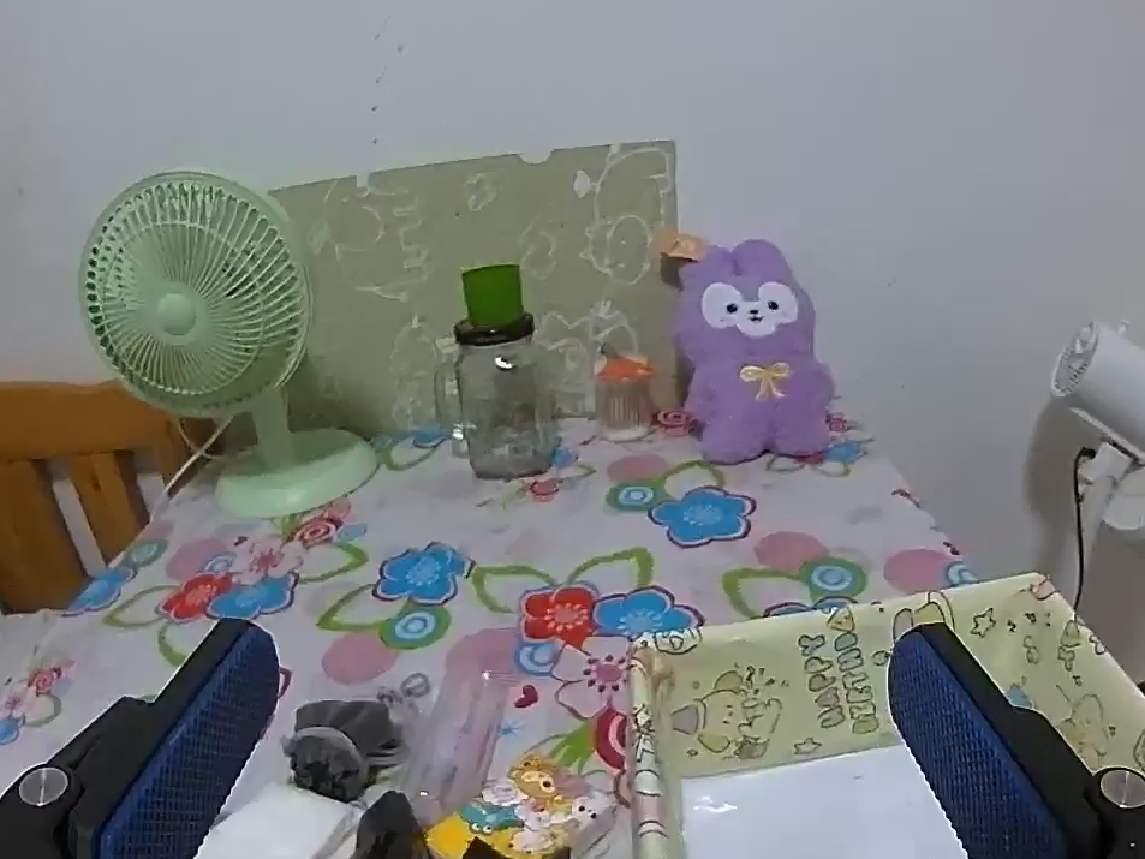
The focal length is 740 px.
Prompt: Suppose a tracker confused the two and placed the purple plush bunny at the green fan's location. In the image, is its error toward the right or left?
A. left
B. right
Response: A. left

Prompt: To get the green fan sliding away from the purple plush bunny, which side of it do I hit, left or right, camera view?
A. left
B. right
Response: B. right

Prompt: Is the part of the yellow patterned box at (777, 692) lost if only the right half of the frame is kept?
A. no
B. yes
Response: A. no

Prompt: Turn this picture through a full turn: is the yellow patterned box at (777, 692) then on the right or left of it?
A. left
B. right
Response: B. right

